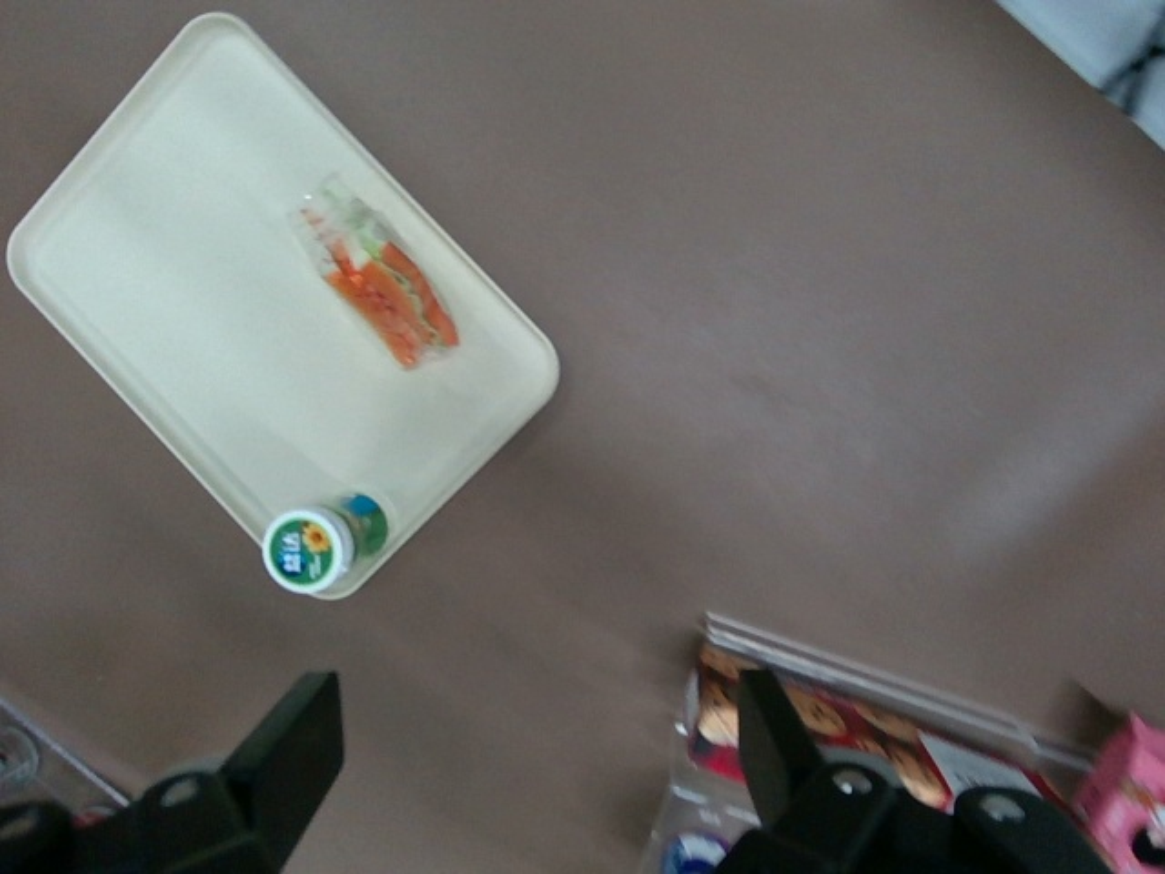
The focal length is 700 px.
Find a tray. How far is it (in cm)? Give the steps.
Pixel: (157, 274)
Edges: (97, 132), (448, 498)
Size in pixels = sqrt((448 - 97)^2 + (498 - 132)^2) = 507 px
Real size: about 38.7 cm
Distance from the camera = focal length * real size / size in pixels = 700 * 38.7 / 507 = 53.4 cm
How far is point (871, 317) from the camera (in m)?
0.48
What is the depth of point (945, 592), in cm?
48.6
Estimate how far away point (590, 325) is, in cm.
49.9
